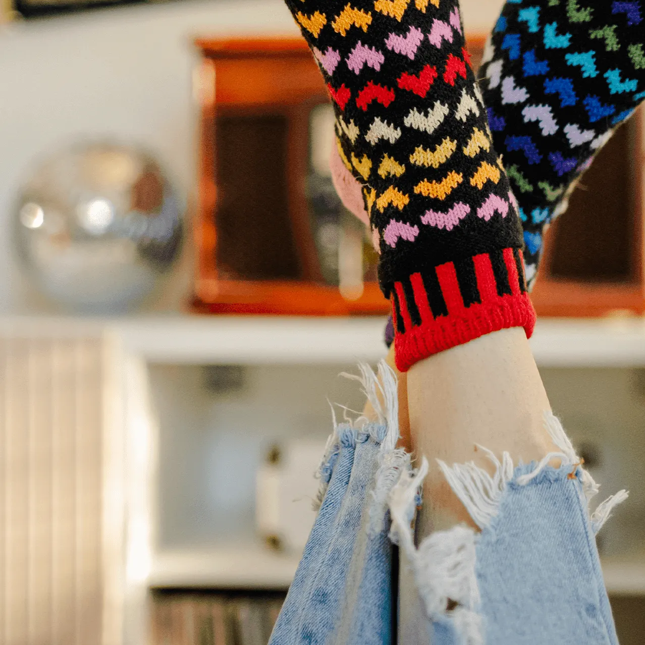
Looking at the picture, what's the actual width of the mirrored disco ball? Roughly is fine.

about 18 cm

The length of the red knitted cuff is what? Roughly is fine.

about 8 cm

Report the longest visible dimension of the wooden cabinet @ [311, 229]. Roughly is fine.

about 47 cm

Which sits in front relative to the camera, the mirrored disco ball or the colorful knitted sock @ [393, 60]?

the colorful knitted sock

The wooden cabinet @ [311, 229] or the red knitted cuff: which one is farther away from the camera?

the wooden cabinet

